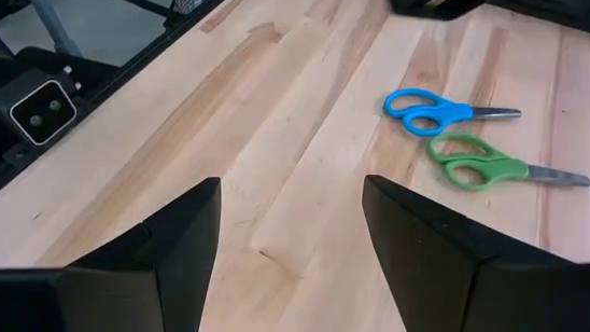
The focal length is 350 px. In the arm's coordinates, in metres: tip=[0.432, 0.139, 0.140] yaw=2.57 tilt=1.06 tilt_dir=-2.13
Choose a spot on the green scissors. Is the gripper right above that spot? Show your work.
Green scissors: pixel (500, 168)
Where the gripper would land: (288, 315)
Offset right in the image ≈ 0.174 m
Offset up in the image ≈ 0.106 m
Image right, in the arm's axes = (cos(yaw), sin(yaw)) = (cos(2.57), sin(2.57)) = (-0.841, 0.541)
Image up, in the arm's axes = (-sin(yaw), cos(yaw)) = (-0.541, -0.841)
Move = offset right × image right + offset up × image up = 0.174 × (-0.841, 0.541) + 0.106 × (-0.541, -0.841) = (-0.204, 0.005) m
Goal = tip + move = (0.432, 0.139) + (-0.204, 0.005) = (0.228, 0.144) m
Length of the move = √((-0.204)² + 0.005²) = 0.204 m
Lined up (within 0.02 m)? 0.204 ≥ 0.02, so no
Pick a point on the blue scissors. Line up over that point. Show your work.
Blue scissors: pixel (447, 112)
Where the gripper would land: (288, 315)
Offset right in the image ≈ 0.149 m
Offset up in the image ≈ 0.165 m
Image right, in the arm's axes = (cos(yaw), sin(yaw)) = (cos(2.57), sin(2.57)) = (-0.841, 0.541)
Image up, in the arm's axes = (-sin(yaw), cos(yaw)) = (-0.541, -0.841)
Move = offset right × image right + offset up × image up = 0.149 × (-0.841, 0.541) + 0.165 × (-0.541, -0.841) = (-0.215, -0.058) m
Goal = tip + move = (0.432, 0.139) + (-0.215, -0.058) = (0.217, 0.081) m
Length of the move = √((-0.215)² + (-0.058)²) = 0.223 m
Lined up to begin with (within 0.02 m)? 0.223 ≥ 0.02, so no
